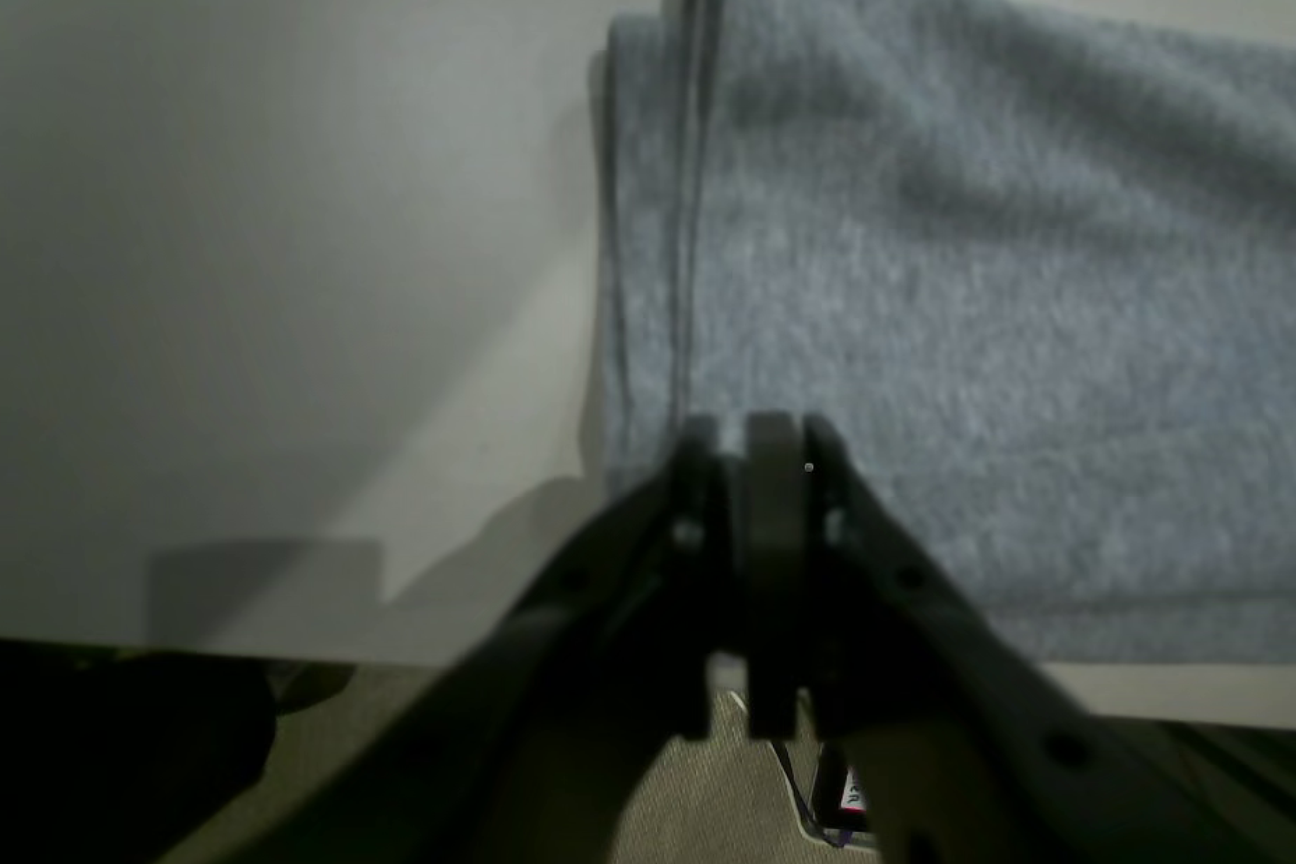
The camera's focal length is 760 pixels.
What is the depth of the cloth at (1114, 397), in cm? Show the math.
Physical span ≈ 14.8 cm
Edge pixels: (1109, 661), (1122, 23)
Span in pixels = √((1122 − 1109)² + (661 − 23)²) = 638 px
Distance = focal length × physical span ÷ span in pixels = 760 × 14.8 ÷ 638 = 17.6 cm
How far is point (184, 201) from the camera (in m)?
0.16
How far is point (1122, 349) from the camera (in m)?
0.18
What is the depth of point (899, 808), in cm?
8.0
